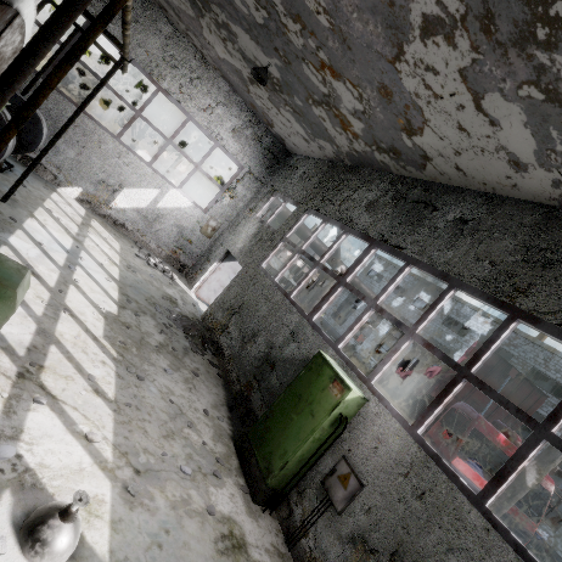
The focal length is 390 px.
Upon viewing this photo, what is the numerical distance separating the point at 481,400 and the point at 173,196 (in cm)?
1392

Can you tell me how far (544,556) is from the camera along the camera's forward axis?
17.3 m

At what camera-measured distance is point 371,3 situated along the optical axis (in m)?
5.58

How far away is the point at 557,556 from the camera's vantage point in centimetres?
1709

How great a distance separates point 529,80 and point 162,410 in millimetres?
7230

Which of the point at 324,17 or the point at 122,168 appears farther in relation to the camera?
the point at 122,168

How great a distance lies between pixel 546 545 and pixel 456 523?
19885 millimetres

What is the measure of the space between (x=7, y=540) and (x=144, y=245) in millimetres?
13580

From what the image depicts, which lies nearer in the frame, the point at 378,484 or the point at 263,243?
the point at 378,484

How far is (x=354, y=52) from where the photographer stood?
6.93 m

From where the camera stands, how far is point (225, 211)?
1676 centimetres

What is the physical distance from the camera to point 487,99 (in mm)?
5305

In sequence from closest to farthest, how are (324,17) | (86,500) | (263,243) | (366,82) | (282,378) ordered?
(86,500) → (324,17) → (366,82) → (282,378) → (263,243)

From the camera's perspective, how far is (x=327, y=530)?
5.61 metres

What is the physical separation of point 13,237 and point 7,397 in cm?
500

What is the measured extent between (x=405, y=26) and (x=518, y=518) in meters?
11.4

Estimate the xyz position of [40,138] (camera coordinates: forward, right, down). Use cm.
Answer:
(1210, -686, -410)

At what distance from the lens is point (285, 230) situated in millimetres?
12662

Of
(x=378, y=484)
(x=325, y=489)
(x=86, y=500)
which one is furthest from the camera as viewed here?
(x=325, y=489)

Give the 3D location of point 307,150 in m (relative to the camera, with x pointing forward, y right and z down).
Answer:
(14.48, 1.03, -4.78)

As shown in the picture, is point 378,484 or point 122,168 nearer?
point 378,484

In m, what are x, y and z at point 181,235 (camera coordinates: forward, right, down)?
(16.53, -3.99, -1.84)

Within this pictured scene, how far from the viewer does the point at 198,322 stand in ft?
41.7
